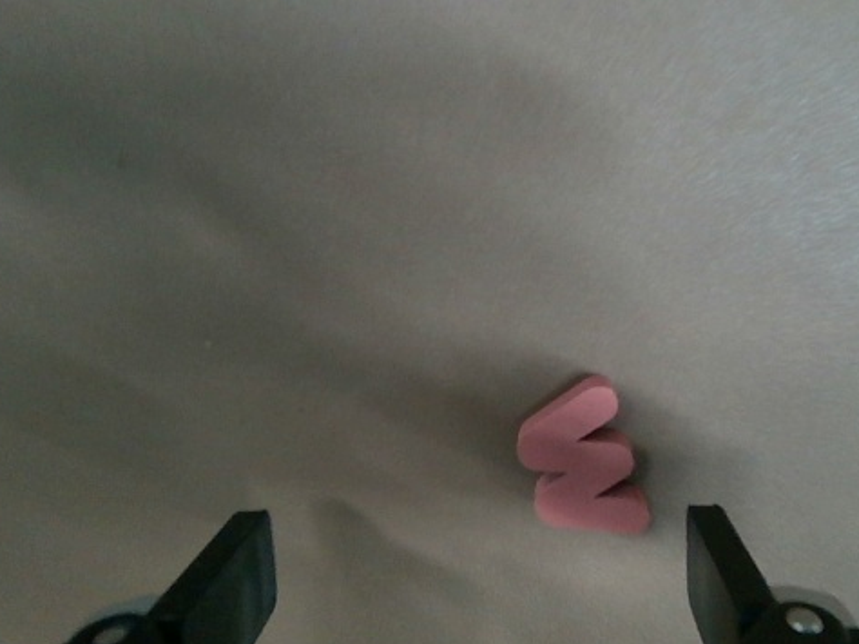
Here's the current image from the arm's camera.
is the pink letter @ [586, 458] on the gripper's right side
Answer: yes
